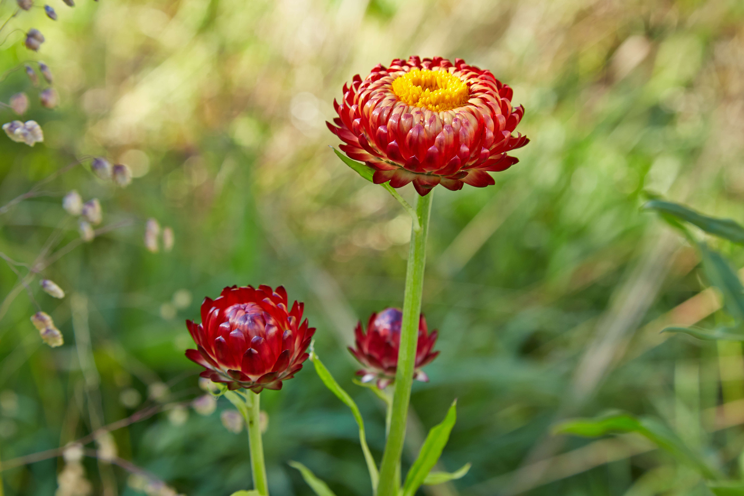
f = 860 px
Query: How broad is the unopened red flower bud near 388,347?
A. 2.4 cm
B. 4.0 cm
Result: A
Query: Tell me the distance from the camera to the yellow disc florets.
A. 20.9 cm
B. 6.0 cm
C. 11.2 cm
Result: A
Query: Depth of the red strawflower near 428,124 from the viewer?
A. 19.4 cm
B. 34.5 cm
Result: A
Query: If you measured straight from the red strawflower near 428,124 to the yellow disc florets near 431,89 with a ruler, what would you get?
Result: 1.9 cm.
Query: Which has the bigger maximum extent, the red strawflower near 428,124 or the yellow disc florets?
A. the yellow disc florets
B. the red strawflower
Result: B
